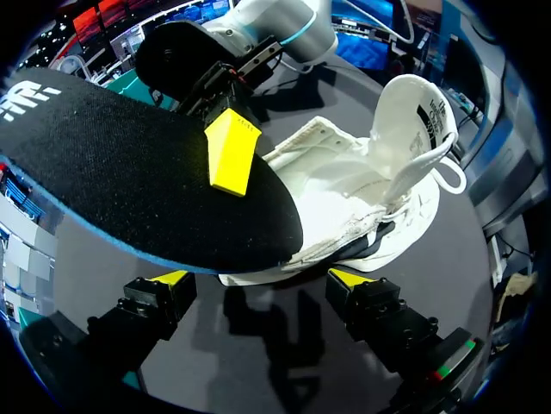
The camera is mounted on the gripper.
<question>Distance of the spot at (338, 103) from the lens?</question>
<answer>It's roughly 0.326 m from the lens.</answer>
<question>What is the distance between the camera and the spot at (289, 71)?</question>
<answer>Depth: 0.429 m.</answer>
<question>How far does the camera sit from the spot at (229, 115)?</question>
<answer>About 0.081 m from the camera.</answer>
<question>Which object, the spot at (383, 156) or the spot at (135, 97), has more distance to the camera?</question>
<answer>Probably the spot at (135, 97).</answer>
